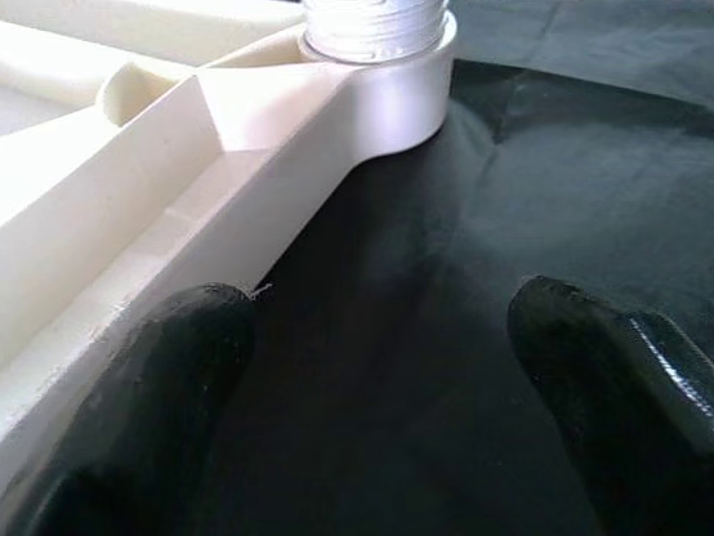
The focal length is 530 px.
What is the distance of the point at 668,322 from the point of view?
7.1 cm

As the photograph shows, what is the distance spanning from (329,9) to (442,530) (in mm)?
150

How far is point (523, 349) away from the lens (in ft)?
0.316

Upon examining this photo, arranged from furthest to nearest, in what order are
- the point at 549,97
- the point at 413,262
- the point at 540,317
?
the point at 549,97 > the point at 413,262 > the point at 540,317

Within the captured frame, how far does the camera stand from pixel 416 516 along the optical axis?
11.5cm

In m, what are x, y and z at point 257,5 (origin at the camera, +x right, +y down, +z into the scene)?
(-0.037, -0.097, 0.194)

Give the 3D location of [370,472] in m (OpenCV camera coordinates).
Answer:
(0.003, 0.049, 0.123)

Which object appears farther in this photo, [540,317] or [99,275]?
[99,275]

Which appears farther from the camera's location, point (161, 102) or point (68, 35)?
point (68, 35)

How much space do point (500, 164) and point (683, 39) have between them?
5.13 inches

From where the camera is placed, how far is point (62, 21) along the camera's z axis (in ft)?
0.768

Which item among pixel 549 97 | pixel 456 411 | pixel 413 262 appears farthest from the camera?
pixel 549 97

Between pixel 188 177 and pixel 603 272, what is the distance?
13.6cm

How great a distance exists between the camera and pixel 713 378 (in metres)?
0.063

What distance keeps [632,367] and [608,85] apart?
0.668 feet

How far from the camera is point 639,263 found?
0.168 metres

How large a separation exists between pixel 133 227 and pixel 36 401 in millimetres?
78

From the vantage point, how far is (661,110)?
0.710 feet

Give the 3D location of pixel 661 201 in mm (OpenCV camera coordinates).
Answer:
(105, -23, 183)

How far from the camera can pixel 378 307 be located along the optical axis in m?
0.160

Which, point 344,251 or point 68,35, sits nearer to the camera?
point 344,251

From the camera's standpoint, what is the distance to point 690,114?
21.3 cm
